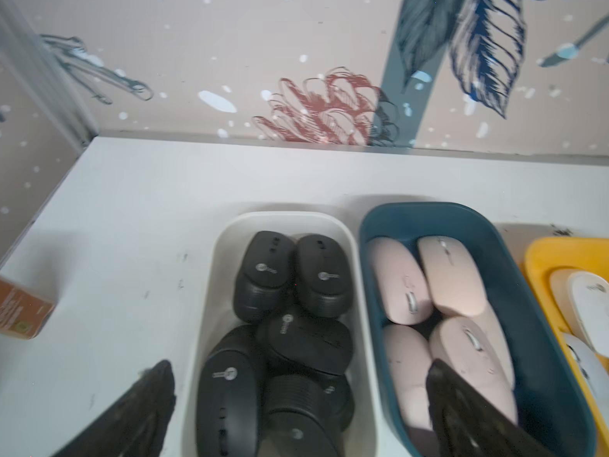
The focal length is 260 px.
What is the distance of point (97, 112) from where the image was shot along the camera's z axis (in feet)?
1.567

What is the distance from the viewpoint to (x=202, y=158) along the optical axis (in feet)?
1.473

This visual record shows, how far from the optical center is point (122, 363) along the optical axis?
28.2 centimetres

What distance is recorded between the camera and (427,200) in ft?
1.369

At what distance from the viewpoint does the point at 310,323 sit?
26.0 cm

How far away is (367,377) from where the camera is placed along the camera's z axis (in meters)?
0.232

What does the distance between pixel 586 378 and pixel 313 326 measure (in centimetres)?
27.3

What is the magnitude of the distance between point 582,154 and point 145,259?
0.782m

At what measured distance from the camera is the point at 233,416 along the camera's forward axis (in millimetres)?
213

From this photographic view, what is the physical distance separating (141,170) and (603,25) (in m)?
0.701

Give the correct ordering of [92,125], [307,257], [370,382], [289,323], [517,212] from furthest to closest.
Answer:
[92,125] > [517,212] > [307,257] > [289,323] > [370,382]

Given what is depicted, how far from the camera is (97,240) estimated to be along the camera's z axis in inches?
14.12

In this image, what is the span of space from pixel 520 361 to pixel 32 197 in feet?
2.356

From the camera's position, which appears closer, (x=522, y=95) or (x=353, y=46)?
(x=353, y=46)

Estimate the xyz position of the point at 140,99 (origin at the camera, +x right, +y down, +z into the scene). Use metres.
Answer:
(-0.296, -0.217, 0.457)

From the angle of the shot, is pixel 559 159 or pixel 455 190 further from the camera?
pixel 559 159

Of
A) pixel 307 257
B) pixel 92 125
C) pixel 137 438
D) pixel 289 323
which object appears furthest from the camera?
pixel 92 125

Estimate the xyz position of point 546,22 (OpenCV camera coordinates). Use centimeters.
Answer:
(32.8, -26.2, 35.8)

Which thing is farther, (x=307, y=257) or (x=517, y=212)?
(x=517, y=212)

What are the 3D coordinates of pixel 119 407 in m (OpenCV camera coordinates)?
(-0.051, 0.046, 0.071)

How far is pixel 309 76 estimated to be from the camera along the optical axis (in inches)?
16.58

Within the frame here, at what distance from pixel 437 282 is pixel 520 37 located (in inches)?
13.90

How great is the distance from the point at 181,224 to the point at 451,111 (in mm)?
479
